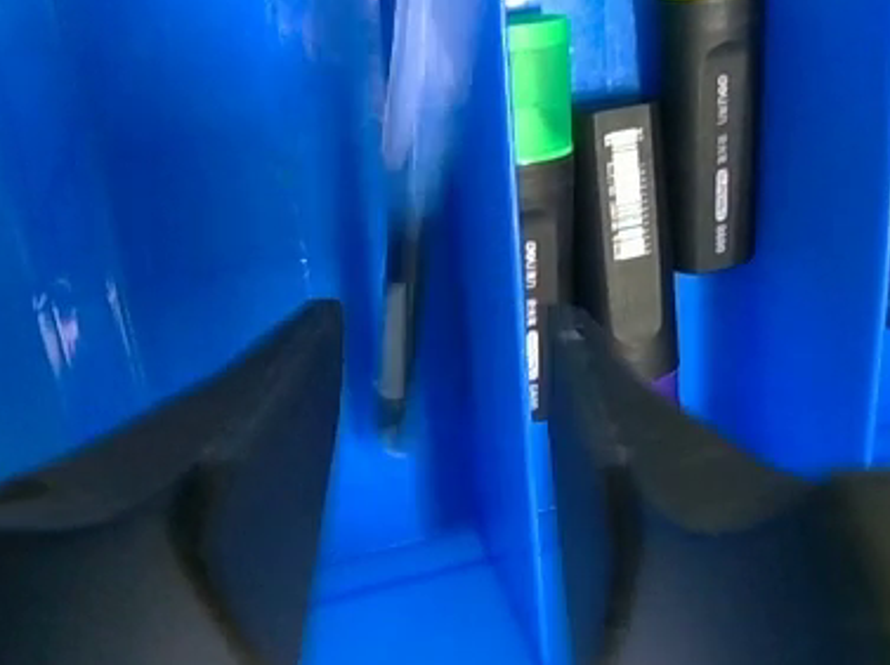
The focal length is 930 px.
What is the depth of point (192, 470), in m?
0.08
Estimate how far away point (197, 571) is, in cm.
8.2
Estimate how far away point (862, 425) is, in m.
0.22
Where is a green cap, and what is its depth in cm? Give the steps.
Location: (534, 36)
Edges: (537, 12), (544, 160)
Span in pixels = sqrt((544 - 537)**2 + (160 - 12)**2) = 148 px
Physical span ~ 3.3 cm
Distance from the camera = focal length * physical span / span in pixels = 930 * 3.3 / 148 = 20.7 cm
